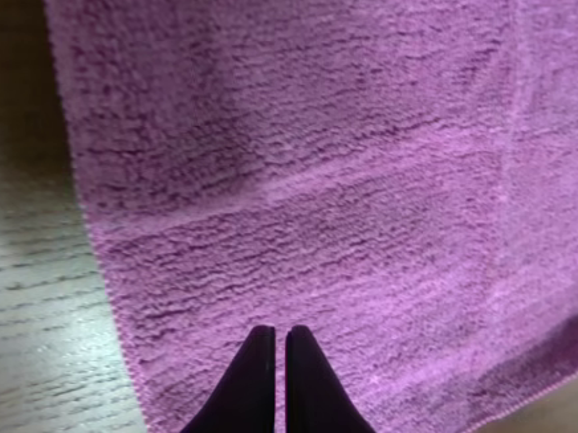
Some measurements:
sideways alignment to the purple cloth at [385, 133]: Right by 35 mm
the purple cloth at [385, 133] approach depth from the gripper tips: 60 mm
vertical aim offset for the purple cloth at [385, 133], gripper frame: Up by 30 mm
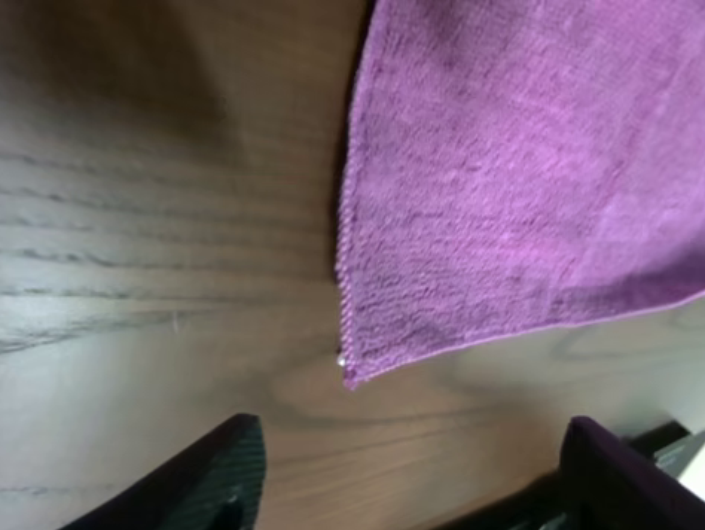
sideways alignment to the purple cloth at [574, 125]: Right by 65 mm
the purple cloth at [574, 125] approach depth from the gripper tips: 120 mm
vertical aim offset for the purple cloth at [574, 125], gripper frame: Up by 40 mm
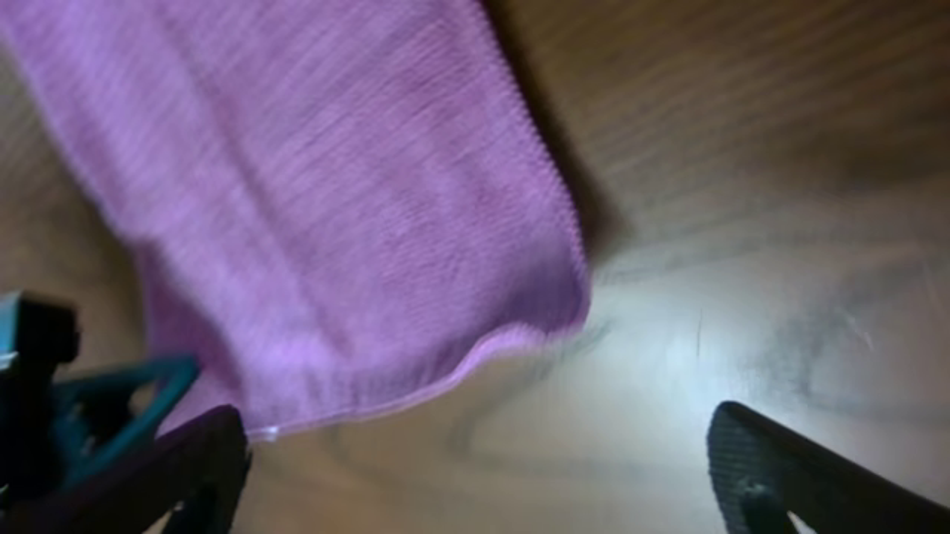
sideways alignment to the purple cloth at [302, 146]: Left by 73 mm
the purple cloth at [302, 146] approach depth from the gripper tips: 135 mm
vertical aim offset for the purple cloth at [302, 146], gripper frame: Up by 32 mm
